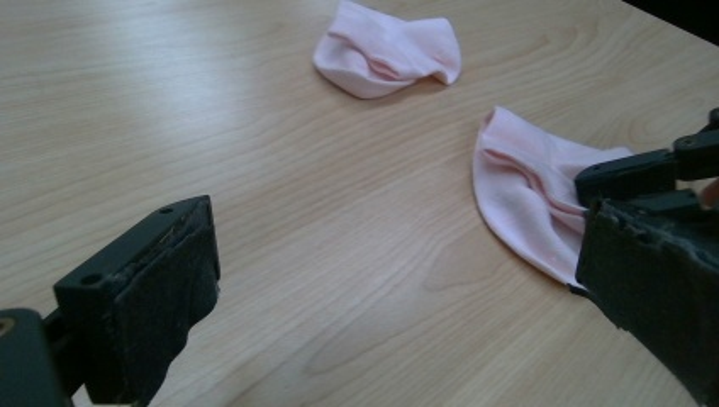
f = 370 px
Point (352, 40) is 2.1cm above the tabletop.
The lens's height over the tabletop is 13.8cm.
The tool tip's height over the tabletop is 4.8cm.
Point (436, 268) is 0.0cm above the tabletop.
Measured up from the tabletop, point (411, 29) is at 2.0cm.
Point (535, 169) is 1.9cm above the tabletop.
